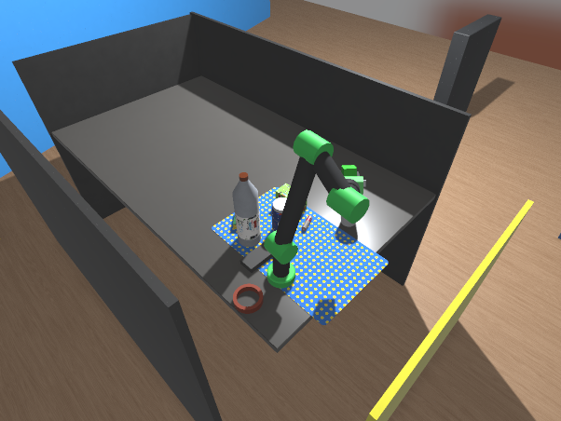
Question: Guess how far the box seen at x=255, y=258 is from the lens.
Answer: 132 centimeters

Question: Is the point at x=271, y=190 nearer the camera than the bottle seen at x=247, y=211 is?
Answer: no

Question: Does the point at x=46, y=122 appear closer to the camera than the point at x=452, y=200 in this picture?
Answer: yes

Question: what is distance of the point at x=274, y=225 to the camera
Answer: 140 centimeters

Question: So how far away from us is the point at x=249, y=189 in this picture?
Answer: 122 centimeters

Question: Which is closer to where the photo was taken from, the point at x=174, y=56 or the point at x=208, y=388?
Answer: the point at x=208, y=388

